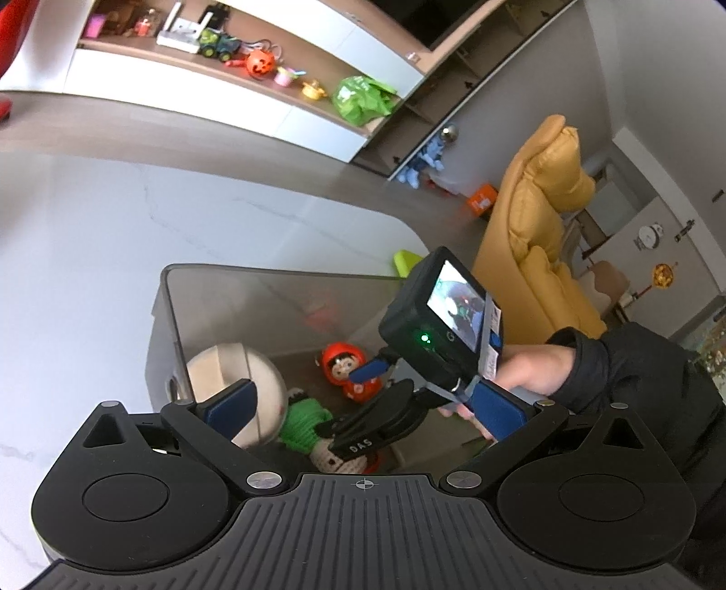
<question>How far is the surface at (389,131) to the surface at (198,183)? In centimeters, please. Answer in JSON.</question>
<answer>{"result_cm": 203}</answer>
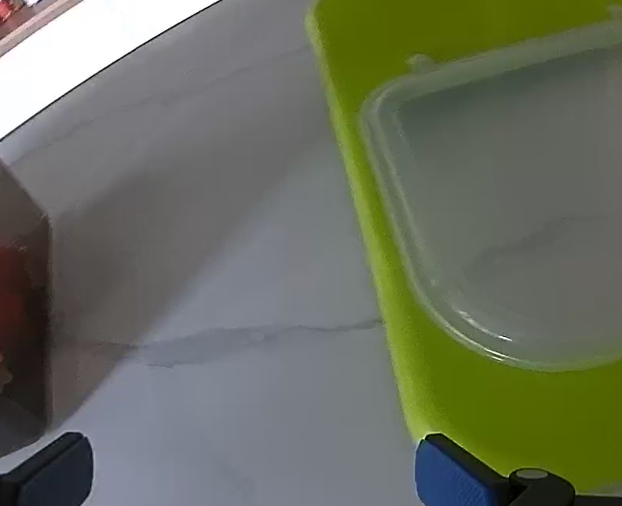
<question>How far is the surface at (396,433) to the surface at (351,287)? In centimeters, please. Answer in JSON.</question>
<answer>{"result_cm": 9}</answer>
